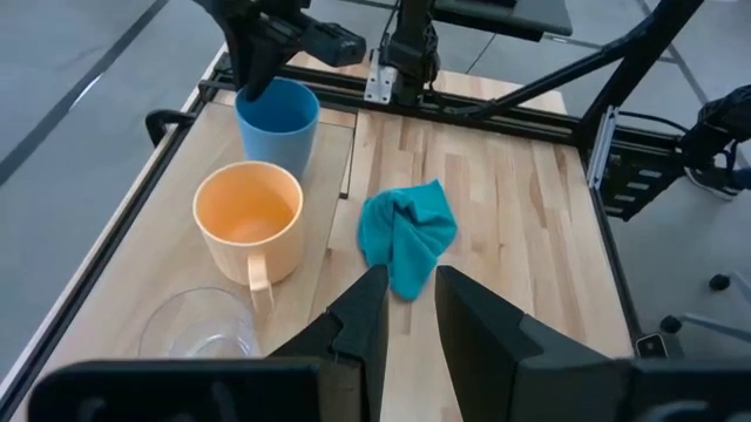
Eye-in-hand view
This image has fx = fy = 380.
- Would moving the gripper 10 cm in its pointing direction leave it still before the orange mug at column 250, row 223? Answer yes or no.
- yes
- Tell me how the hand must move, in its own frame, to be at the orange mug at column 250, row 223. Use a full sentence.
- Move the gripper 14.4 cm to the left, 8.8 cm down and 27.1 cm forward.
